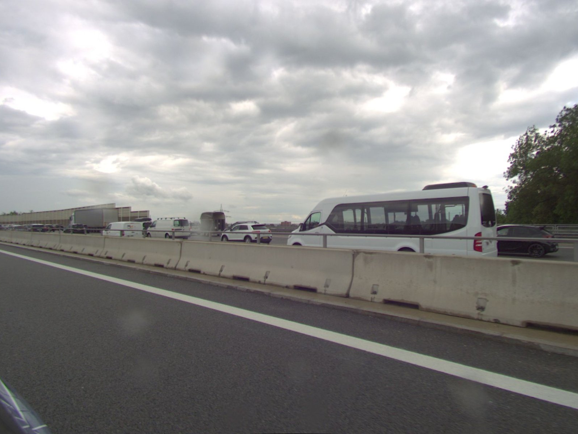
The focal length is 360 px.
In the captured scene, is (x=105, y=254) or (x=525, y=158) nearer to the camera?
(x=105, y=254)

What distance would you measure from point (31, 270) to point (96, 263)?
1.91 metres

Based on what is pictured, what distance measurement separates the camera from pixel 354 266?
21.1ft

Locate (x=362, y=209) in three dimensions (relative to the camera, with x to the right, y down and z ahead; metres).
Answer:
(3.17, -0.31, 15.35)

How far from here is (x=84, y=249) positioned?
1600 centimetres

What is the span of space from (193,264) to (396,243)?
6791 mm

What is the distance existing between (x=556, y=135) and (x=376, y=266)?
53011 mm

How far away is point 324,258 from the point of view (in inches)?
271

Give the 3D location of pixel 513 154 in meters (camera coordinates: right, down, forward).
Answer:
(32.14, -8.67, 50.96)

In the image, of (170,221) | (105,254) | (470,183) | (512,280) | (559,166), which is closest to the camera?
(512,280)

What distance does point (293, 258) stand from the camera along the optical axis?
24.4 feet

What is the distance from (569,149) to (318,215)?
129ft

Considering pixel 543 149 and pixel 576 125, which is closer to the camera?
pixel 576 125

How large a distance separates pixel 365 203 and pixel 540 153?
39723 mm

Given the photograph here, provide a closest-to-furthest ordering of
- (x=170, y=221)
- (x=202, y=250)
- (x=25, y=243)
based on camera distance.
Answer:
(x=202, y=250) → (x=25, y=243) → (x=170, y=221)

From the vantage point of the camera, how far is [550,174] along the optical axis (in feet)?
134

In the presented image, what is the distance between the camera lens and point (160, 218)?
32897mm

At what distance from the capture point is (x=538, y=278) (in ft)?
14.8

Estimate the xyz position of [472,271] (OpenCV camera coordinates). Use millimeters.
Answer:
(2610, 745, 5069)

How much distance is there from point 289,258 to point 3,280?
7956mm

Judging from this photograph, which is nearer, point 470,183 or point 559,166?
point 470,183

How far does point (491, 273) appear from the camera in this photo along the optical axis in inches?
193

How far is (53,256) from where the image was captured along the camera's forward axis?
16.4 metres
